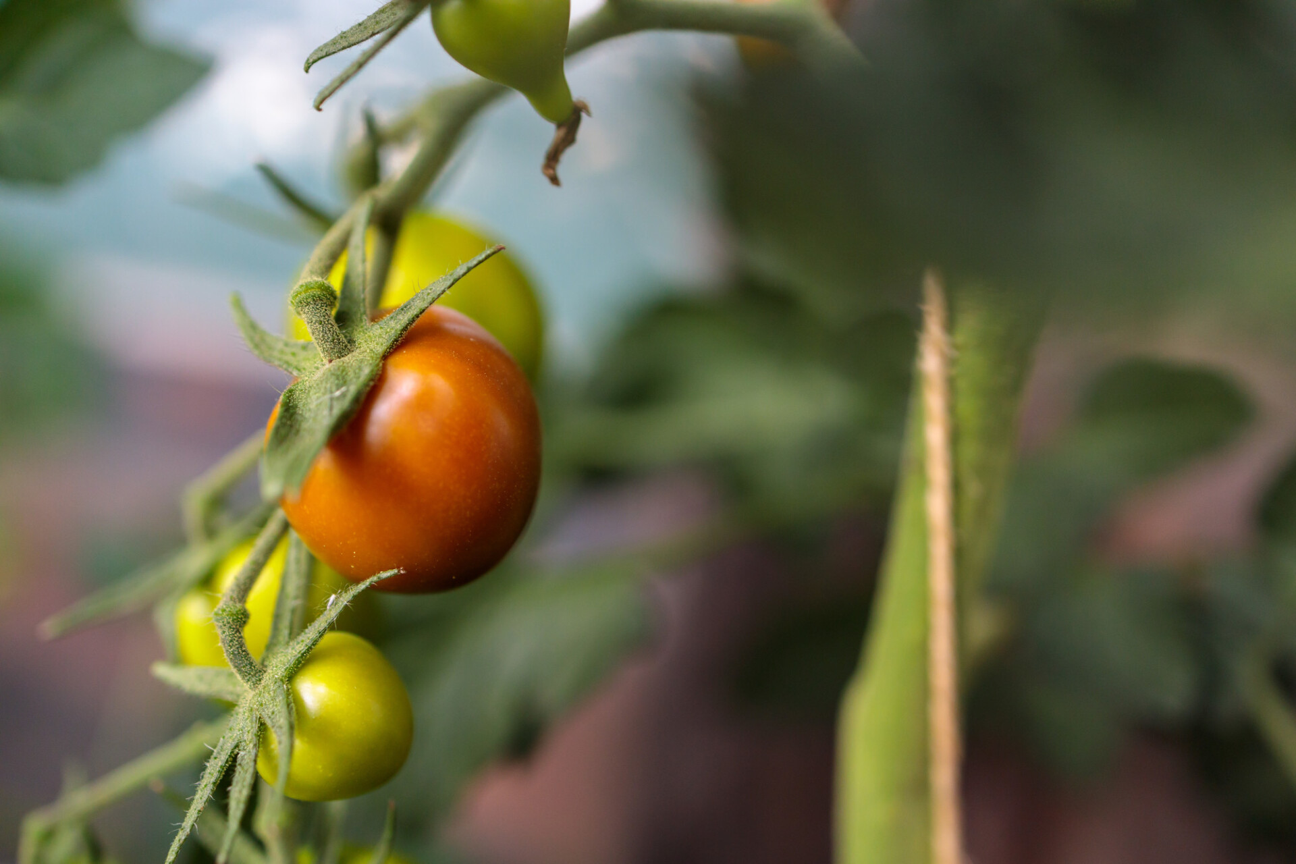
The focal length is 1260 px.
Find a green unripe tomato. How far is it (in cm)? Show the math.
Position in the image: (470, 293)
Endpoints: (343, 254), (543, 319)
Size in pixels = √((543 − 343)² + (319 − 254)²) = 210 px
True size ≈ 3.1 cm
Distance from the camera = focal length × true size / size in pixels = 1260 × 3.1 / 210 = 18.6 cm
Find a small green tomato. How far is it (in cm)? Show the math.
Position in the image: (342, 723)
Endpoints: (314, 800), (372, 645)
Size in pixels = √((372 − 314)² + (800 − 645)²) = 165 px
True size ≈ 1.7 cm
Distance from the camera = focal length × true size / size in pixels = 1260 × 1.7 / 165 = 13.0 cm
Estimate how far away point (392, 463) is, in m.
0.126
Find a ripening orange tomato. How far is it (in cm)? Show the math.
Position in the image: (426, 465)
Endpoints: (359, 579), (499, 343)
Size in pixels = √((499 − 359)² + (579 − 343)²) = 274 px
True size ≈ 2.8 cm
Distance from the camera = focal length × true size / size in pixels = 1260 × 2.8 / 274 = 12.9 cm
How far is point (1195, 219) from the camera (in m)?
0.102
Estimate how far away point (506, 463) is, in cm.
13.3
